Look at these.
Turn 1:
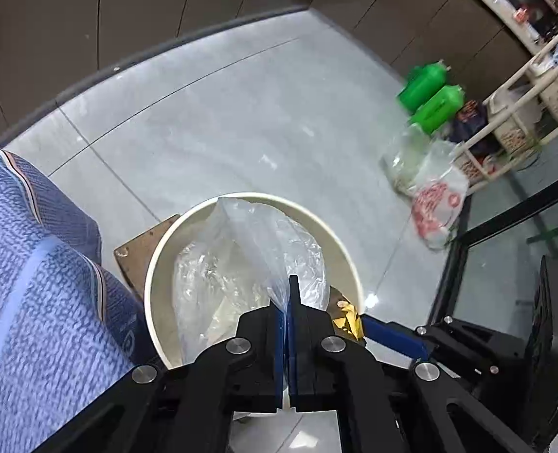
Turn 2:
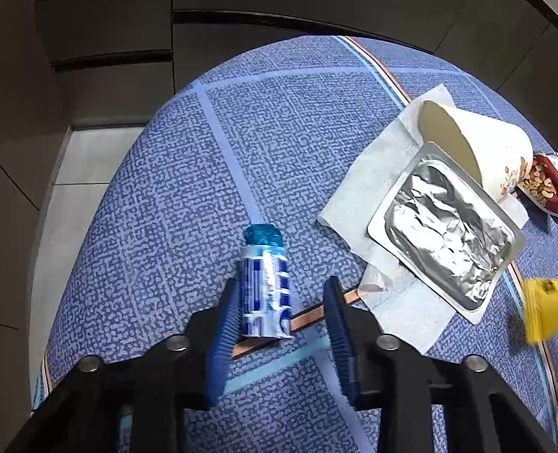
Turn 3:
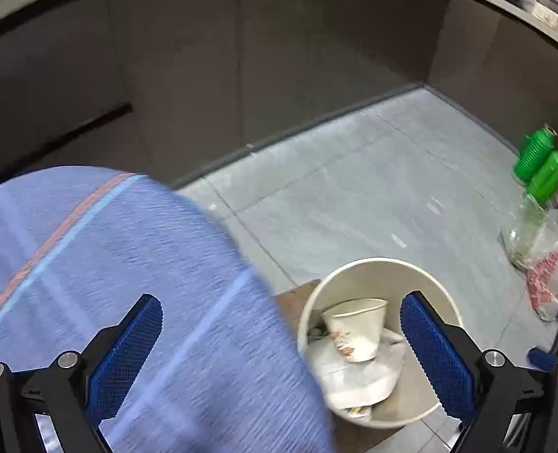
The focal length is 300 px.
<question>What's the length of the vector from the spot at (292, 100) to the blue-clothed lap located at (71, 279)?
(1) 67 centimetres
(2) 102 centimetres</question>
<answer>(2)</answer>
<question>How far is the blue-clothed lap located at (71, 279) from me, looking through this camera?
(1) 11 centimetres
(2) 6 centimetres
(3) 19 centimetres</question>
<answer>(3)</answer>
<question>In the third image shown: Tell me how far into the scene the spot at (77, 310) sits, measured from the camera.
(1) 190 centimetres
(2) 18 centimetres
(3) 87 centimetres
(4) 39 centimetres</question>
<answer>(2)</answer>
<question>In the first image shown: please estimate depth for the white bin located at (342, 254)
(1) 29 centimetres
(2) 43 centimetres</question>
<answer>(1)</answer>
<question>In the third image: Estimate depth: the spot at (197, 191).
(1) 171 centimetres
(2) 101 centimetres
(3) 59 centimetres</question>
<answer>(2)</answer>
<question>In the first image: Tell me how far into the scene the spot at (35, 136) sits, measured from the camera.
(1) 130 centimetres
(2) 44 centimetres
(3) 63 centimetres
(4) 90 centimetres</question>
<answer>(3)</answer>
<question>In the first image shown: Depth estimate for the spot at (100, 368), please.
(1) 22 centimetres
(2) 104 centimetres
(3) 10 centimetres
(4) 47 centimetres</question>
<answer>(3)</answer>
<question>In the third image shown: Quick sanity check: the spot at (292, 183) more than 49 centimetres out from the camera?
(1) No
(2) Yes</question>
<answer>(2)</answer>
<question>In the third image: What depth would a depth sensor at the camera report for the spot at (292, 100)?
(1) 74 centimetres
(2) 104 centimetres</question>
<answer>(2)</answer>
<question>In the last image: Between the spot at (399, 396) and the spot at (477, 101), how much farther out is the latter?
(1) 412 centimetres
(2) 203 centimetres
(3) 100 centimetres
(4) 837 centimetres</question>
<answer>(3)</answer>
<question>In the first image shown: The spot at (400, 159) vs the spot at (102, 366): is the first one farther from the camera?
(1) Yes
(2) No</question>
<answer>(1)</answer>
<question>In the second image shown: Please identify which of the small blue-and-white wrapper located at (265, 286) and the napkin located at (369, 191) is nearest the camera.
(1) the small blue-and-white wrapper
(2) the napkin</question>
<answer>(1)</answer>
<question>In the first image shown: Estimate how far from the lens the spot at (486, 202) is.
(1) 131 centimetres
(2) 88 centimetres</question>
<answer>(1)</answer>
